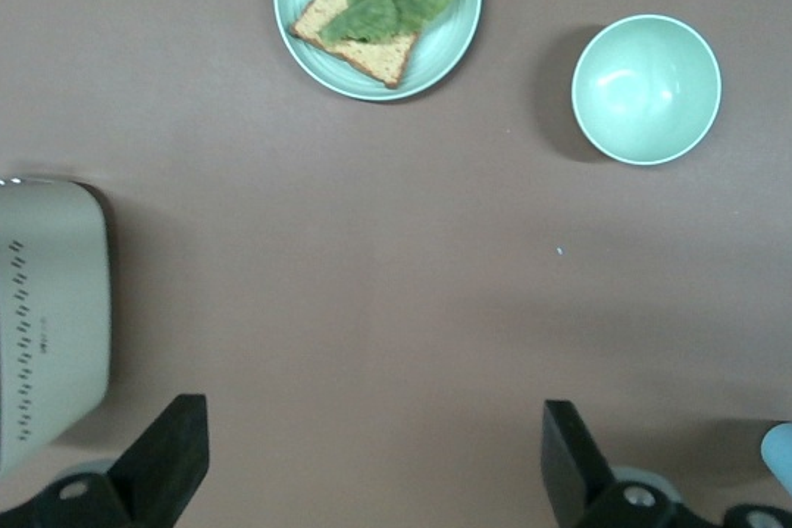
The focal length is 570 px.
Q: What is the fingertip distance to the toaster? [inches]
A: 17 inches.
